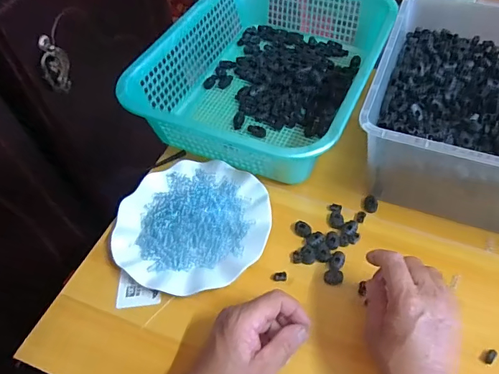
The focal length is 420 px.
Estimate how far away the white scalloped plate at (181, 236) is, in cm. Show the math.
Opposite edges: (112, 229), (271, 229)
Real size ≈ 19.5 cm
Size in pixels = 271 − 112 = 159 px
Depth = focal length × real size / size in pixels = 420 × 19.5 / 159 = 51.5 cm
